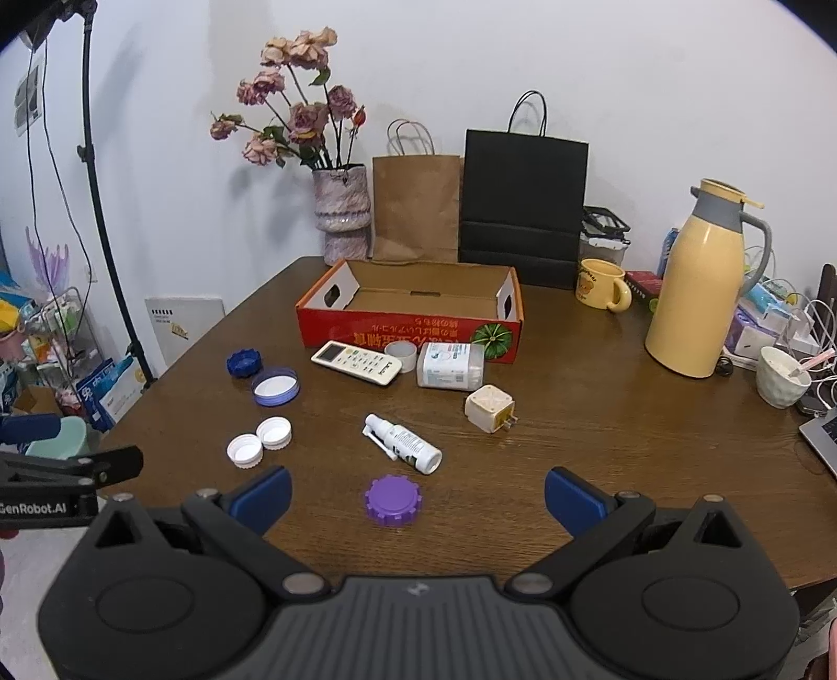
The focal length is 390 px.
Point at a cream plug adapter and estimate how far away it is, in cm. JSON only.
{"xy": [489, 408], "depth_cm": 42.7}
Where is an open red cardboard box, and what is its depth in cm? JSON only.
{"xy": [408, 326], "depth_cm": 53.8}
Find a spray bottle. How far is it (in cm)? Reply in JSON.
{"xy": [403, 444], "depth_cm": 39.3}
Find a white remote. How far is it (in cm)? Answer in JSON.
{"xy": [357, 361], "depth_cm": 52.2}
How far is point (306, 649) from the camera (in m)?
0.040
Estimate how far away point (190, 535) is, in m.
0.073
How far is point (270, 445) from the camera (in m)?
0.410
